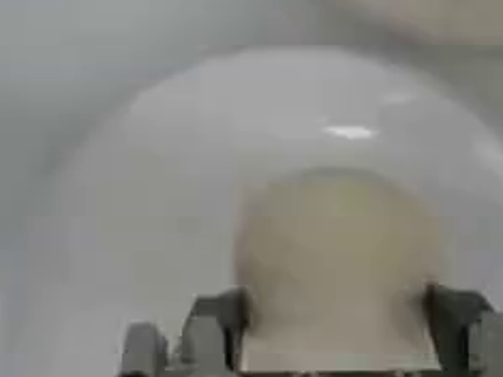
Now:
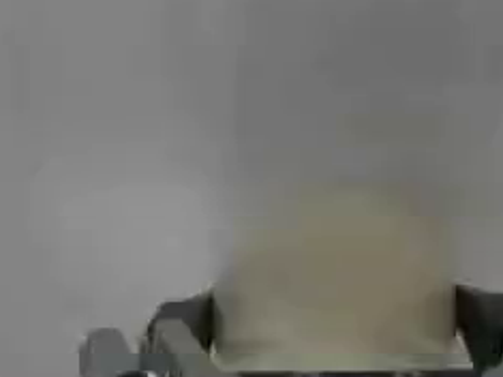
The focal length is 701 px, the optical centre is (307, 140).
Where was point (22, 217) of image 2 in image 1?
out of view
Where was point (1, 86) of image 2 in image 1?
[72, 309]
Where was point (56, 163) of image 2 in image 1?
[91, 367]
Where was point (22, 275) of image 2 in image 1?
out of view
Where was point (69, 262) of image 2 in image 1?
out of view
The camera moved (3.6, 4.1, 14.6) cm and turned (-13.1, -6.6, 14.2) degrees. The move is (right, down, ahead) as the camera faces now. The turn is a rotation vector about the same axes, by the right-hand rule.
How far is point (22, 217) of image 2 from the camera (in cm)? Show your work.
In image 1: out of view, so can't triangulate
Depth ≈ 22.4 cm
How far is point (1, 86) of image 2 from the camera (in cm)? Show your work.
In image 1: (72, 309)
Lens distortion: small
With the camera's turn undone = (72, 309) rotated by (13.1, 6.6, -14.2) degrees = (191, 184)
Shift in x = 191 − 1 = 190 px
Pixels from centre = 191 − 307 = -116 px
Depth = (focal length × move right − pixels from centre × move ahead) ÷ shift = (701 × 3.6 − (-116) × 14.6) ÷ 190 = (2523.6 − (-1693.6)) ÷ 190 = 4217.2 ÷ 190 = 22.2 cm
